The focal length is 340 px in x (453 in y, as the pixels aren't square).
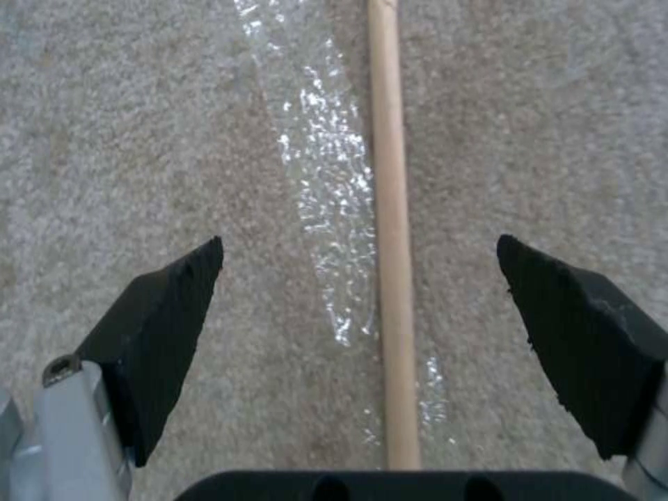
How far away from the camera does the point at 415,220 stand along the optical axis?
0.158m

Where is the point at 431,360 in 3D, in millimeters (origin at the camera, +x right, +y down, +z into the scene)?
(43, 37, 152)

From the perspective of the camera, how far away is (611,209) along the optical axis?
166 millimetres

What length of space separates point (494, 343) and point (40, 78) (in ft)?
0.729

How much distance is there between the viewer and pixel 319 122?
0.516 ft

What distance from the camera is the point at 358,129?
0.160 metres

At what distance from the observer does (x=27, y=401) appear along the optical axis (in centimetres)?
13.6

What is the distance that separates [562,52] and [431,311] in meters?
0.121

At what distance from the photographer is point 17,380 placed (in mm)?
136

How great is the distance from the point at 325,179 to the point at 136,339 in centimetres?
9.9

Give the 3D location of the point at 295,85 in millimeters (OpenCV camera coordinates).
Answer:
(-19, -57, 157)

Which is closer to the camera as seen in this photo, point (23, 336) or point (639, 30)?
point (23, 336)

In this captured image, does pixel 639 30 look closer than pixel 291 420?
No

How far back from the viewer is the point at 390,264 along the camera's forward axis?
0.148 m

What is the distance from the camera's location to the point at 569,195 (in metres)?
0.165

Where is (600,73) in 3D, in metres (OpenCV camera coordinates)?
(0.135, -0.068, 0.173)

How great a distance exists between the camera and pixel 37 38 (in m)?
0.150

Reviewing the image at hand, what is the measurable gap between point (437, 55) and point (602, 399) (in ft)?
0.429

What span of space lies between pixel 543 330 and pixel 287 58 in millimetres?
133

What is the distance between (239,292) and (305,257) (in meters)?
0.031
